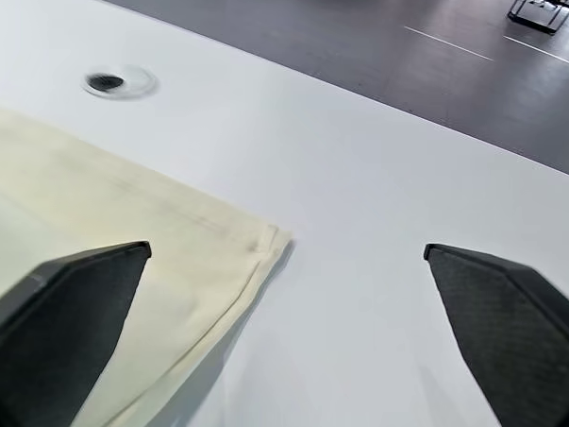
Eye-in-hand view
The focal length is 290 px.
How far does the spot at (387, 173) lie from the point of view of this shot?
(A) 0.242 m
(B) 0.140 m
A
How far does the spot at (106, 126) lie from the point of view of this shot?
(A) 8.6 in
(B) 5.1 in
A
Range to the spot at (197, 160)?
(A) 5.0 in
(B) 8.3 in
B
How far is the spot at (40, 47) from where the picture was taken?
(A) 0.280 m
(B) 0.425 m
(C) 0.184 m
A
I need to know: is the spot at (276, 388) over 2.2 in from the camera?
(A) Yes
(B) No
A
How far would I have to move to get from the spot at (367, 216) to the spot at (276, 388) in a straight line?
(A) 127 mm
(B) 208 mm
A
